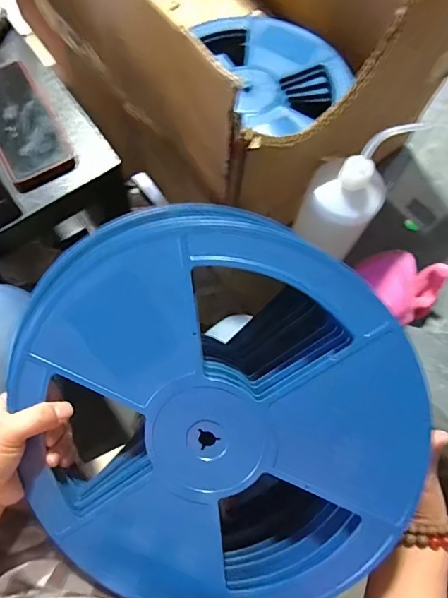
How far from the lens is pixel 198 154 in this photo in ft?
1.683

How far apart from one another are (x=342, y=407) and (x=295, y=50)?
2.130 ft

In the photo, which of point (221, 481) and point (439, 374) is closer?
point (221, 481)

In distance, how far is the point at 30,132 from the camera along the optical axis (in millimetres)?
486

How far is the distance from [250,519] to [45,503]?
0.645 feet

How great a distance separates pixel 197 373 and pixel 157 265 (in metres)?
0.086

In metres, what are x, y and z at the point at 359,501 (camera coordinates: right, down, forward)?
(0.103, 0.155, 0.317)

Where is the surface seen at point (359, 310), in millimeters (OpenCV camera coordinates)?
(95, 10, 311)

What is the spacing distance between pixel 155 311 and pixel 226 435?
0.111m

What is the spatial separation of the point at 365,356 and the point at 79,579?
1.041ft

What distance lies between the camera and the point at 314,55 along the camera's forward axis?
75.0 centimetres

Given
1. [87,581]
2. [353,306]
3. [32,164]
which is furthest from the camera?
[32,164]

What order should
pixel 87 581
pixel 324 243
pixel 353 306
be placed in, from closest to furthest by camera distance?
pixel 353 306, pixel 87 581, pixel 324 243

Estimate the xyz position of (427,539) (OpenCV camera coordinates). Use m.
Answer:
(0.183, 0.217, 0.376)

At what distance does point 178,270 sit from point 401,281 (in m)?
0.401

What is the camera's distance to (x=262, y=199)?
0.586 m

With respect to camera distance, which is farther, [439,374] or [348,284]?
[439,374]

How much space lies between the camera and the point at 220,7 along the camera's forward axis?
0.919m

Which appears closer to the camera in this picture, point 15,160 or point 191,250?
point 191,250

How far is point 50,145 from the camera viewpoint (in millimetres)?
483

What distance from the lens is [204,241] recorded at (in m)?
0.317

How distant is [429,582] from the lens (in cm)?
37.2

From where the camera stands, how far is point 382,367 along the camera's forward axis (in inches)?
12.23
